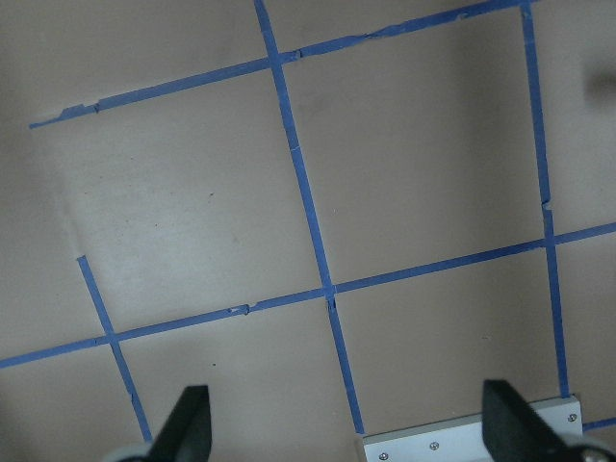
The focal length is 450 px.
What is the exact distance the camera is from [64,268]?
475 mm

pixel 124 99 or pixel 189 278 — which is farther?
pixel 189 278

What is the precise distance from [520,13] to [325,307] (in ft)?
1.126

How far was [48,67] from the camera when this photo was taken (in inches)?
16.66

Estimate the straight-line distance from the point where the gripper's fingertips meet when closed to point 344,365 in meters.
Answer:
0.359

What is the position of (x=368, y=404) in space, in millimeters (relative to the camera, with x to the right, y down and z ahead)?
(67, 202, 519)

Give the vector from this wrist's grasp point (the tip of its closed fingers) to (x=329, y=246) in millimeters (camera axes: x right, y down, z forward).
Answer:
(9, -41, 310)

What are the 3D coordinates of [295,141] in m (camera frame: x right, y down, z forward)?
(-0.015, -0.088, 0.442)

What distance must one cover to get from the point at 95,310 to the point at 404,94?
1.294ft

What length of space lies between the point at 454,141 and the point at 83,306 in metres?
0.427

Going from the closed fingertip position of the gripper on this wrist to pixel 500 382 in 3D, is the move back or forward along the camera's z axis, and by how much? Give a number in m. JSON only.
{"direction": "back", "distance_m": 0.020}

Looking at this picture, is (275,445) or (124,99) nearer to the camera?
(124,99)

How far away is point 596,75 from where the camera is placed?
0.427m

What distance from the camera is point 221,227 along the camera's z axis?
464 mm

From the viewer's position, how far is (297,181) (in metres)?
0.452

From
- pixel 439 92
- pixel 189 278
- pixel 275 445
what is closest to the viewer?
pixel 439 92

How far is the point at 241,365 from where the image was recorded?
0.505m

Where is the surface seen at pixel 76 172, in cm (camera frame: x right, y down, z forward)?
(-23.4, -5.9, 44.9)

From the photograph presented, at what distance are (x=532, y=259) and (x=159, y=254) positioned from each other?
1.295 ft

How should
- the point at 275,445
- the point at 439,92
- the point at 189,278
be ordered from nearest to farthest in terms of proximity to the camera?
the point at 439,92 → the point at 189,278 → the point at 275,445

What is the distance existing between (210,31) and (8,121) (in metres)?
0.218

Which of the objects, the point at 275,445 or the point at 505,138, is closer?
the point at 505,138

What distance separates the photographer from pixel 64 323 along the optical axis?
49.1 cm

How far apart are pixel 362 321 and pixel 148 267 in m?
0.237

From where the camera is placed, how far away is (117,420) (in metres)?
0.523

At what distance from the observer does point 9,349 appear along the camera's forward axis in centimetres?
49.9

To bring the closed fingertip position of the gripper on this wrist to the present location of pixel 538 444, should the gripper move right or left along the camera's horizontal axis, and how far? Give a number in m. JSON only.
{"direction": "right", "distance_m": 0.045}
